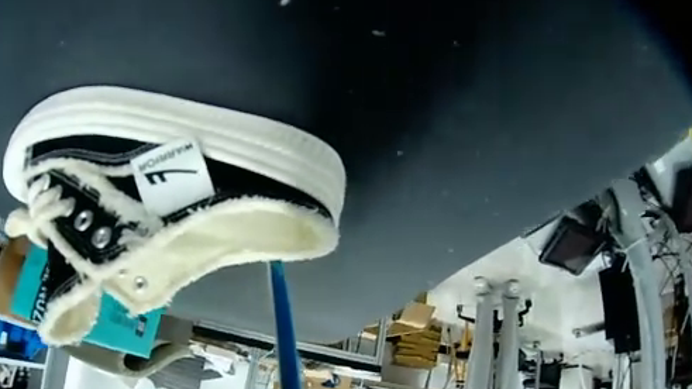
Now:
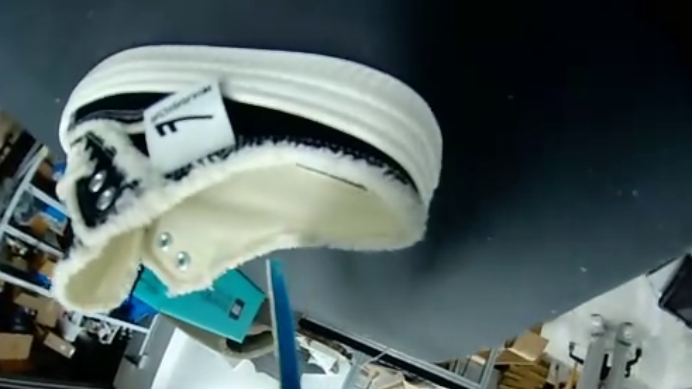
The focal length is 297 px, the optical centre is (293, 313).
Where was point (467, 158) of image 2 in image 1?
[362, 189]
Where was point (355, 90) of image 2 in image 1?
[296, 154]
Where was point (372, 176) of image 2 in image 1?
[307, 216]
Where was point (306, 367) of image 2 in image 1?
[203, 373]
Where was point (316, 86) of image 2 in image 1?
[270, 150]
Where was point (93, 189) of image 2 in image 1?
[80, 228]
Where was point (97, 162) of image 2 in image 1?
[75, 202]
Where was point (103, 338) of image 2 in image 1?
[4, 383]
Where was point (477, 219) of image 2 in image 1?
[366, 226]
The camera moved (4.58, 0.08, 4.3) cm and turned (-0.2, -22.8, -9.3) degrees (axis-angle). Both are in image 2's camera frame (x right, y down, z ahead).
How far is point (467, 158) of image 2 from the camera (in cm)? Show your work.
In image 1: (362, 189)
Lens distortion: too large to triangulate
Depth by eye ≈ 10.3 cm
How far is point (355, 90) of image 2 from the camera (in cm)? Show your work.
In image 1: (296, 154)
Lens distortion: too large to triangulate
Depth by eye ≈ 8.1 cm
